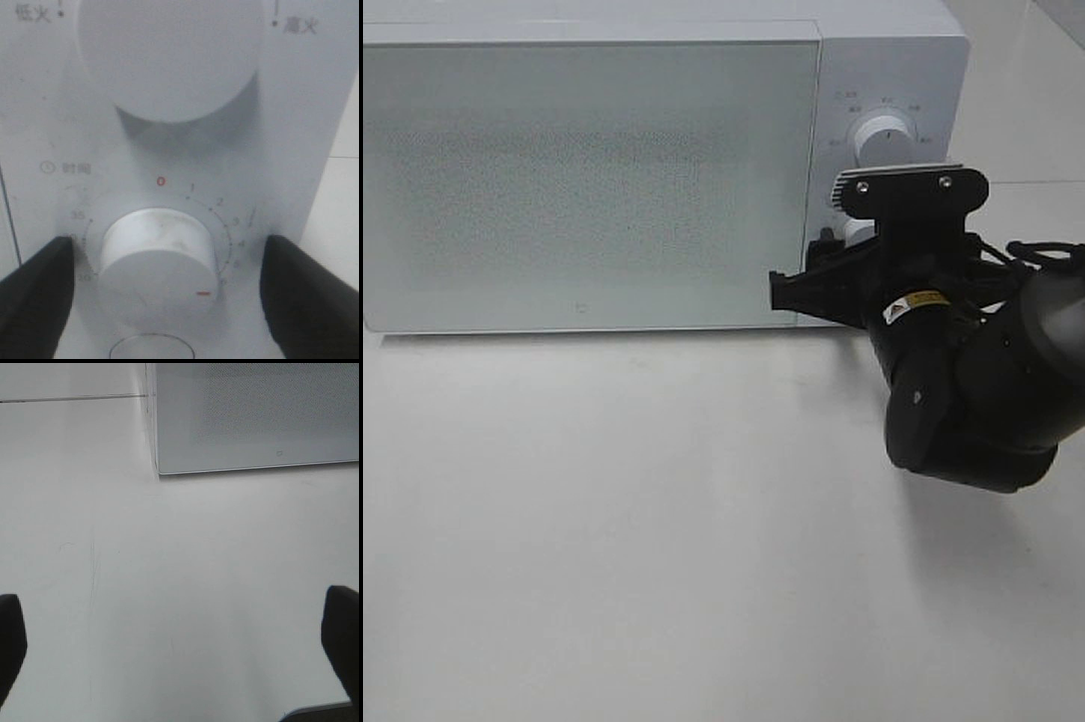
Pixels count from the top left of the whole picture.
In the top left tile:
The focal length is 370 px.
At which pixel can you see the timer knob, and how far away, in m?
(158,257), 0.106 m

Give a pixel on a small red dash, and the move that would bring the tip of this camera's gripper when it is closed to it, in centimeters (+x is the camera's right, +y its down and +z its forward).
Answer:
(203,293), offset (1.1, 0.8, -0.7)

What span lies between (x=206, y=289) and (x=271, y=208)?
3.2 centimetres

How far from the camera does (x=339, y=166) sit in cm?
40.0

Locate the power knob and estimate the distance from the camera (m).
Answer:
(168, 59), 0.078 m

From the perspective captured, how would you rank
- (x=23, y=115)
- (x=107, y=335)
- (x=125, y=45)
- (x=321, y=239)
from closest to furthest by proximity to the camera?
(x=125, y=45) → (x=23, y=115) → (x=107, y=335) → (x=321, y=239)

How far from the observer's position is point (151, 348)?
15.5cm

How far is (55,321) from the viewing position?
0.336ft

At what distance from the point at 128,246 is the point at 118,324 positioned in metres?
0.054

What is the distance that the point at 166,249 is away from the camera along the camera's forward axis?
4.13 inches

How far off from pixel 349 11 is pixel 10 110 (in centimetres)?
8.9

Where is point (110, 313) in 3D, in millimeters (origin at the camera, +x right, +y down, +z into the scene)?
(-21, 41, 117)

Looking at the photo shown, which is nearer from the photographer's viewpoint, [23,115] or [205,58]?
[205,58]

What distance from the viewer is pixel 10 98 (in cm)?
9.7

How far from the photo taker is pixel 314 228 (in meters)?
0.313

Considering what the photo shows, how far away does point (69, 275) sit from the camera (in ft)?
0.367

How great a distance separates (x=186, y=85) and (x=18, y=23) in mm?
44

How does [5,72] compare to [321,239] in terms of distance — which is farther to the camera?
[321,239]

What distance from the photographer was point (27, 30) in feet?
0.290

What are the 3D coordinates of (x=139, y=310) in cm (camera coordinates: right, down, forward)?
(-1.2, 4.1, 11.8)
